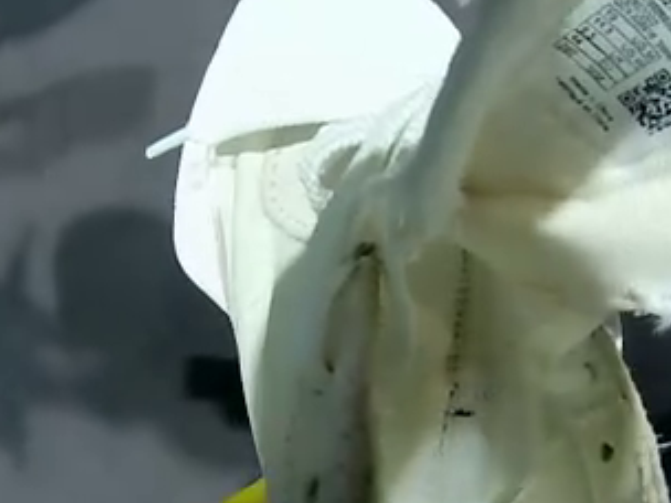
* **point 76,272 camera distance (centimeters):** 20.2
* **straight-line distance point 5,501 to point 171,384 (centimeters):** 14.3
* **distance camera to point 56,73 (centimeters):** 21.9
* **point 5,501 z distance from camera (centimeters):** 19.0
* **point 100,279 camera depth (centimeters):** 20.0
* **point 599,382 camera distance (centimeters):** 17.3
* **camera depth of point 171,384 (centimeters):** 19.1
